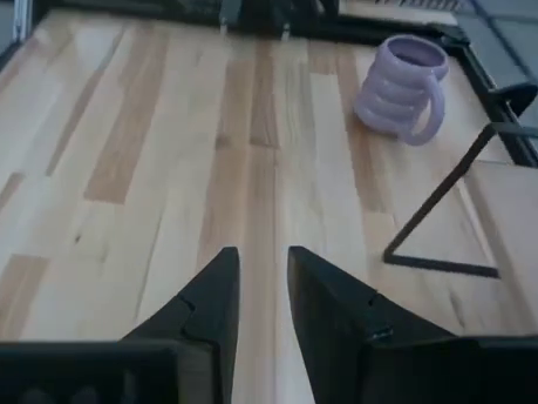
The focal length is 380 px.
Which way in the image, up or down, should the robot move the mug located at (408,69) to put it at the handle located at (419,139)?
down
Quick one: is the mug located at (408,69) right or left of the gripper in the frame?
right
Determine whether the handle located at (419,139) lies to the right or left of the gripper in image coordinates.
right
